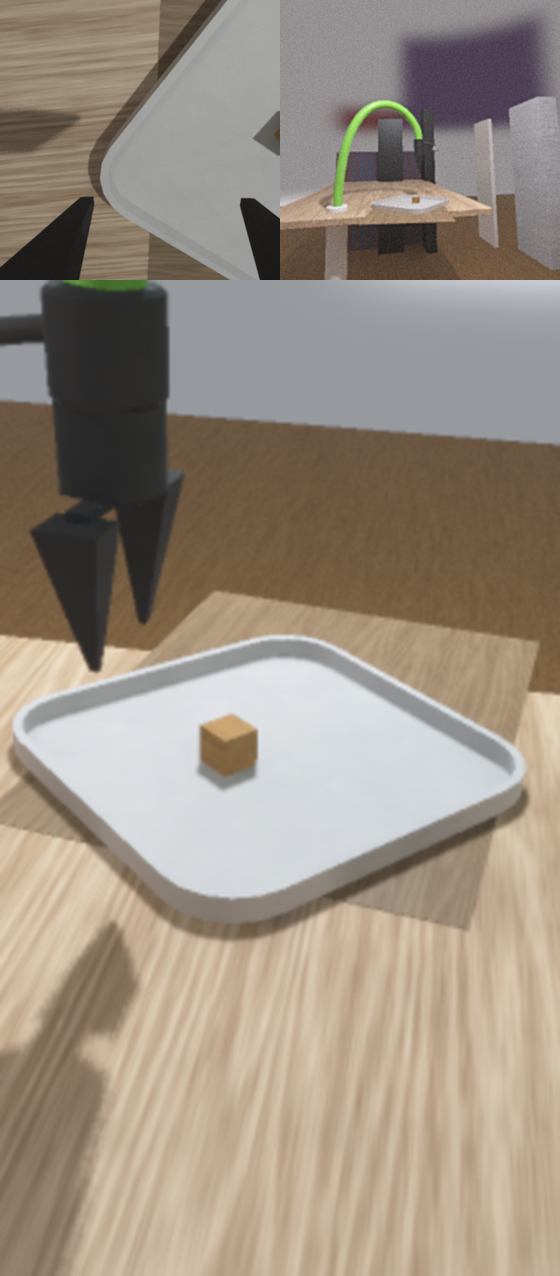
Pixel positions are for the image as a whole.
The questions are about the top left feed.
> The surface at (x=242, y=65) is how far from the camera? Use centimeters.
26.9 centimeters from the camera.
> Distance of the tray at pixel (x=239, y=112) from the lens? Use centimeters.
Looks like 28.7 centimeters.
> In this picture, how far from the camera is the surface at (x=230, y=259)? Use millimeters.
Around 363 millimeters.
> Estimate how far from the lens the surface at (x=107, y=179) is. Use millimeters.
Roughly 303 millimeters from the viewpoint.
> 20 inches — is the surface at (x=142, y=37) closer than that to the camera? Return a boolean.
True
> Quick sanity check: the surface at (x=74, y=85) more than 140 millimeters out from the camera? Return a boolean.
True
